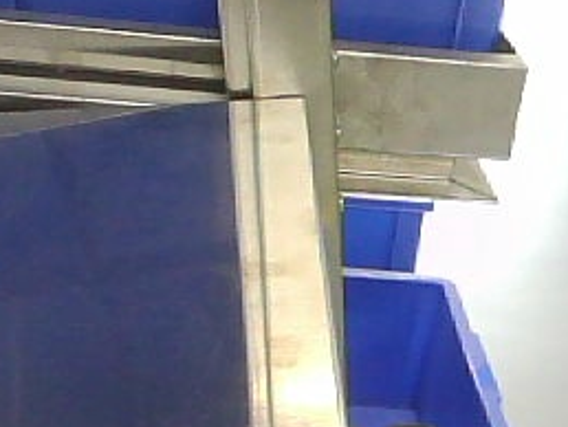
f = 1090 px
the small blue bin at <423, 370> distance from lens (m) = 1.249
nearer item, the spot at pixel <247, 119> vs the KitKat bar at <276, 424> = Not in frame
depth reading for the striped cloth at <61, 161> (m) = Can't see any striped cloth
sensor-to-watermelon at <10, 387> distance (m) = Not found
